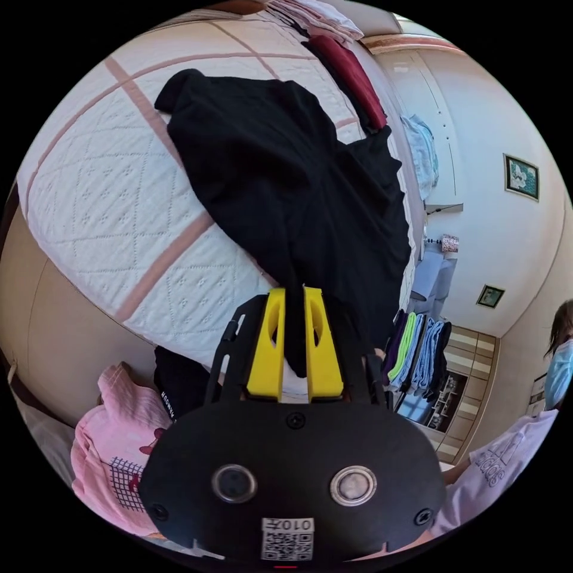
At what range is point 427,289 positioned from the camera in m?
1.809

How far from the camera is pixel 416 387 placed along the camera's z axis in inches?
26.52

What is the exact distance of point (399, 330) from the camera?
30.74 inches

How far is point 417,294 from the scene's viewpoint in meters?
1.876

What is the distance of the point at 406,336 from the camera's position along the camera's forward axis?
0.778 meters
